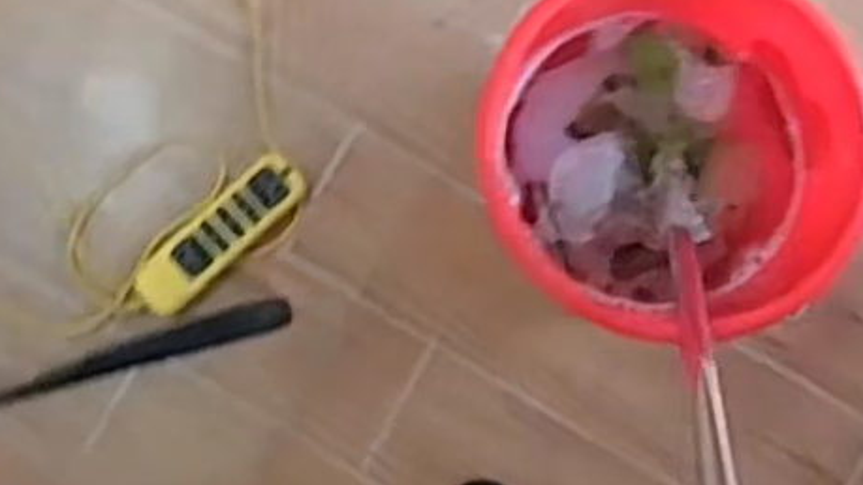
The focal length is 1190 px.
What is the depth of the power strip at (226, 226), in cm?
119.8
